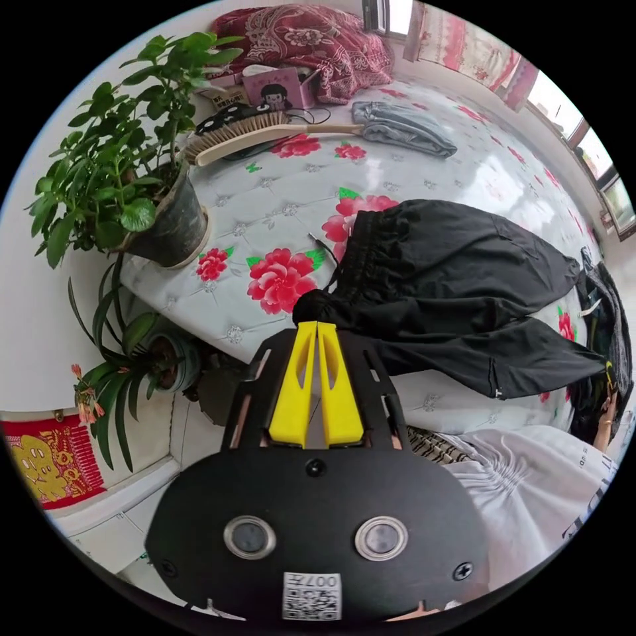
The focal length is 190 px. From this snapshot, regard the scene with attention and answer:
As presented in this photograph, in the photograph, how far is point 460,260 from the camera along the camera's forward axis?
0.281 m

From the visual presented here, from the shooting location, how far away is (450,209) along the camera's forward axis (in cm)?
29.6

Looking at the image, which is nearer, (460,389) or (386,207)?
(460,389)

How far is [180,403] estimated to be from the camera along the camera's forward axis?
1.138 m

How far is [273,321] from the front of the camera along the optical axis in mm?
306

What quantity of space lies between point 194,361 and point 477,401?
942mm

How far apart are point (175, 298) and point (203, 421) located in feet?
4.094

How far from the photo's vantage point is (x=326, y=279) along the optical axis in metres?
0.315

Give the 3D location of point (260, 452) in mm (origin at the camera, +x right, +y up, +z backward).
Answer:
(-19, -42, -49)

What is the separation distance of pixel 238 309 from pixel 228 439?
288 mm

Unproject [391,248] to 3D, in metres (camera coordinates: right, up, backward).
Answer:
(0.123, 0.126, -0.291)

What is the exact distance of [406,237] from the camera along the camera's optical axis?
28.5 cm

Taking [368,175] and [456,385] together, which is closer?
[456,385]

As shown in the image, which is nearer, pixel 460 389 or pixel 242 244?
pixel 460 389

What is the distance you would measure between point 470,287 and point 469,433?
0.936 feet

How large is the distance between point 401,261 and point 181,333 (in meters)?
0.861

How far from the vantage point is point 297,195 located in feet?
1.115

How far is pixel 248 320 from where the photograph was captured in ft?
1.016

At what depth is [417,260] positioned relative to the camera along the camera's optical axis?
0.918 feet

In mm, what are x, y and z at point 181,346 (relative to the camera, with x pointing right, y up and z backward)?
(-560, -100, -631)

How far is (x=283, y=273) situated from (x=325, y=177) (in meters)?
0.250
